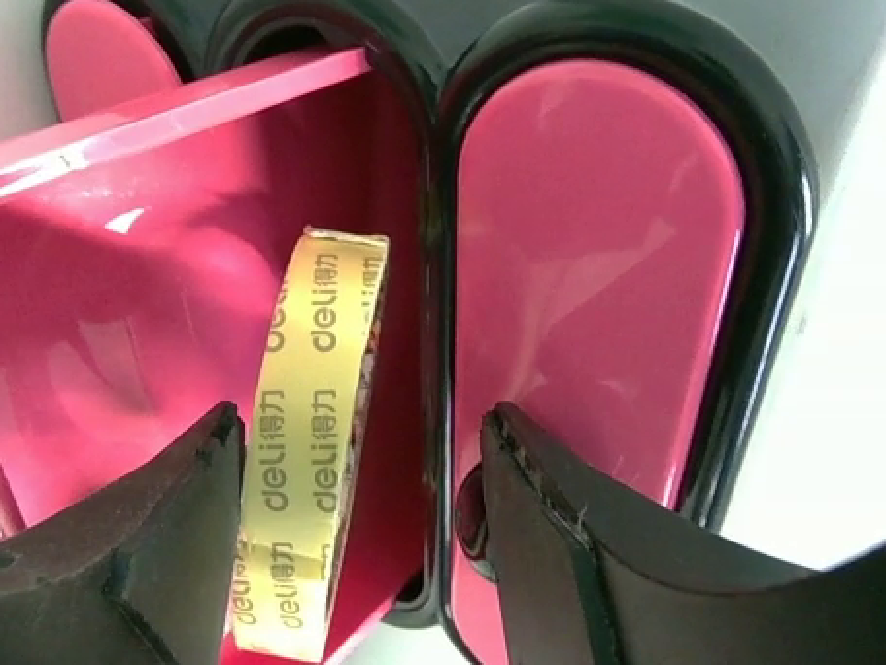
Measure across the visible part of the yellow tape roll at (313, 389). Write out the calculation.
True span ≈ 8.3 cm
Edge pixels: (273, 655), (338, 232)
Apparent span = √((338 - 273)² + (655 - 232)²) = 428 px
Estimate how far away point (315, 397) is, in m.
0.13
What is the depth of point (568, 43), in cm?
11.7
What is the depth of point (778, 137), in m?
0.11
